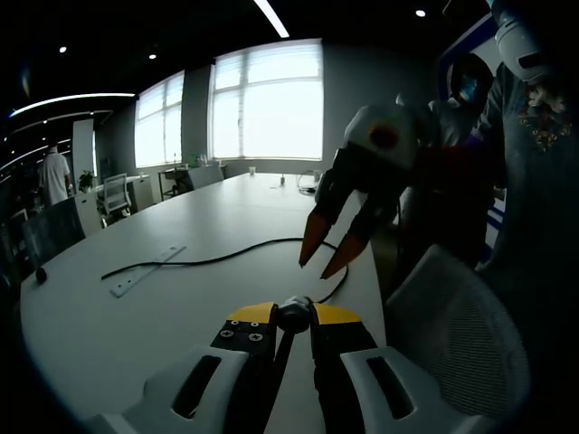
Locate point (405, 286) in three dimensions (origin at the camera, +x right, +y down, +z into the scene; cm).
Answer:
(22.0, 13.1, 31.1)

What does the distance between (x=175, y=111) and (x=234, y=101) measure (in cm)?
153.0

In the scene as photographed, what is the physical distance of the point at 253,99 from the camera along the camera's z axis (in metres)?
2.353

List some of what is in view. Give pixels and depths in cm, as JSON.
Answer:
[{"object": "gland", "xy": [295, 314], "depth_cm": 10.1}]

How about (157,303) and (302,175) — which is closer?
(157,303)

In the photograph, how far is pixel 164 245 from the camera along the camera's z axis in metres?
0.545

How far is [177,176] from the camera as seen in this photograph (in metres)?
2.689

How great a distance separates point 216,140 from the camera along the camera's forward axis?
108.74 inches

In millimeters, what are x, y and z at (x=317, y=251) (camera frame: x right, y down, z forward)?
(73, 96, 555)

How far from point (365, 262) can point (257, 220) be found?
0.463 metres

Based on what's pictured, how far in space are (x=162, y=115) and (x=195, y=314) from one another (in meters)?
4.428

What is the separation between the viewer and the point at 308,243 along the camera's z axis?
0.166 m

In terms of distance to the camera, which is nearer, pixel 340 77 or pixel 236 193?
pixel 236 193

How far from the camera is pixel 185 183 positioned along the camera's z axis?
8.796 ft

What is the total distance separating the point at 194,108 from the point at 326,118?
2.314 meters

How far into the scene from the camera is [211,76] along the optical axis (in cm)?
235.4

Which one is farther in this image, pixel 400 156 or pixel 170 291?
pixel 170 291

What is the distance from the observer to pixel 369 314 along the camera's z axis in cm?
32.1
